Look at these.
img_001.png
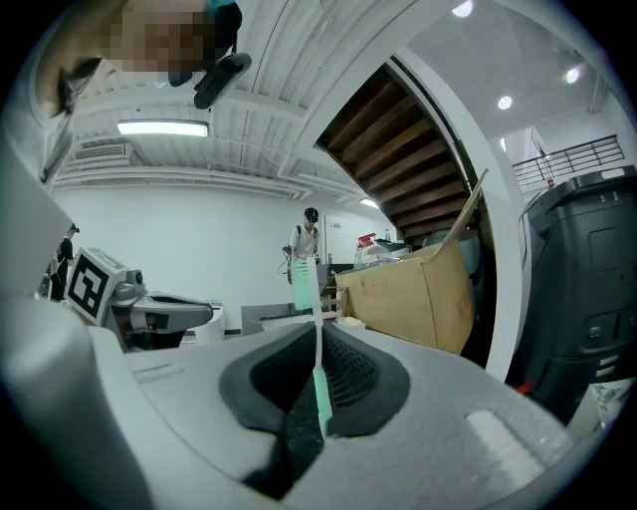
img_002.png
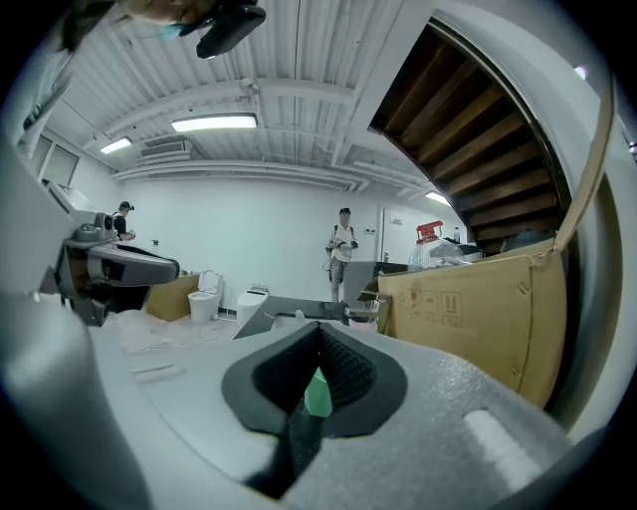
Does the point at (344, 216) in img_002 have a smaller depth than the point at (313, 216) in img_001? no
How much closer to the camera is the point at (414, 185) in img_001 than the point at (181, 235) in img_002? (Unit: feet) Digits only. 2.2
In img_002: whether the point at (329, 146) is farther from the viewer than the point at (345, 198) no
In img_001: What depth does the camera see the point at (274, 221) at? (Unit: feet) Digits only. 8.7
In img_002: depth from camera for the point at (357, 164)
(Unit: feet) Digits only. 6.4
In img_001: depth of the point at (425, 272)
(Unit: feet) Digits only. 1.2
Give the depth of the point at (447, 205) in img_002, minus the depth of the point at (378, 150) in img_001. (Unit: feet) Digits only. 4.2
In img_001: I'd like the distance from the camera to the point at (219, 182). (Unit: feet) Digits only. 7.0
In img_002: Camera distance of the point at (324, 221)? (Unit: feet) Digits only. 8.4
